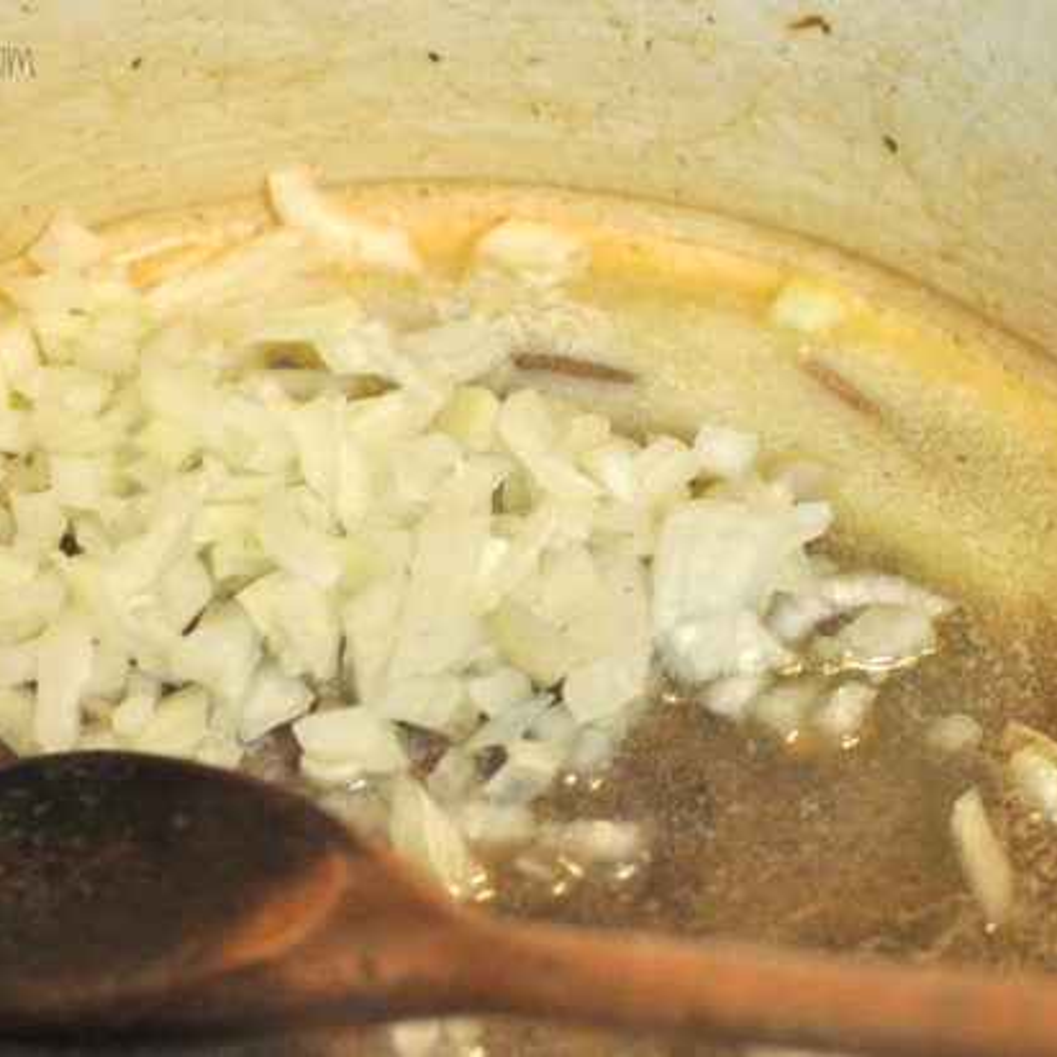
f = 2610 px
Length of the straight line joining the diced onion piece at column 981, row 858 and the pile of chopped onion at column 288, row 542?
About 3.4 inches
